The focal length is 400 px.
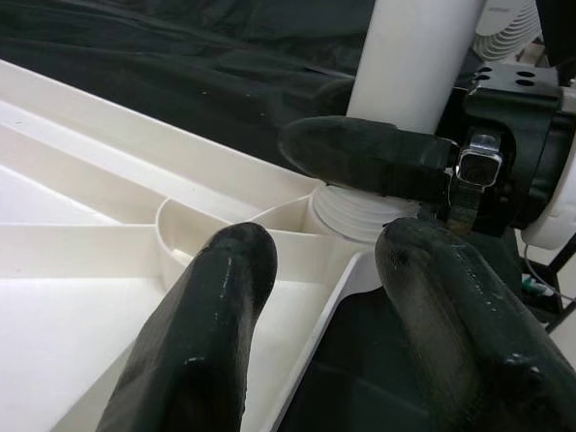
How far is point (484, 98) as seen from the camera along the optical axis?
0.130m

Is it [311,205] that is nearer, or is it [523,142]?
[523,142]

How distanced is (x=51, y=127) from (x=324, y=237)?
0.210 metres

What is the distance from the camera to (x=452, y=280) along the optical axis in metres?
0.068

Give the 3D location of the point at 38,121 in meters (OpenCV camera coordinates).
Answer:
(-0.171, -0.065, 0.271)

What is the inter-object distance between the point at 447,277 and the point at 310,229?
12.1 centimetres

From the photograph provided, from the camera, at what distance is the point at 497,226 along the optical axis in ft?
0.459

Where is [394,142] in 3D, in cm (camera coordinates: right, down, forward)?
(3.7, -2.5, 13.5)

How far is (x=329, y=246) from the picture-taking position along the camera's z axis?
0.581 feet

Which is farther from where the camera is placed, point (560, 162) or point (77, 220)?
point (77, 220)

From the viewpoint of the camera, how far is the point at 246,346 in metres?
0.070

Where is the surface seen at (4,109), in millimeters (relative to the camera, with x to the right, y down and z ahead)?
(-199, -74, 278)

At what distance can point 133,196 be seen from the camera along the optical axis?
8.63 inches

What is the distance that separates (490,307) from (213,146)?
190mm

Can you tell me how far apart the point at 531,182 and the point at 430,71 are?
49 millimetres

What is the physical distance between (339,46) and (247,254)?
61.2cm

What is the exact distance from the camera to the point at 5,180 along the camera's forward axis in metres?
0.240

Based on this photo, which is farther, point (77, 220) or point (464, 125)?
point (77, 220)

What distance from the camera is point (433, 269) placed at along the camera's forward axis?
0.072 metres

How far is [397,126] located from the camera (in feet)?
0.465

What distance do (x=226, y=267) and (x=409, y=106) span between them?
0.322 ft
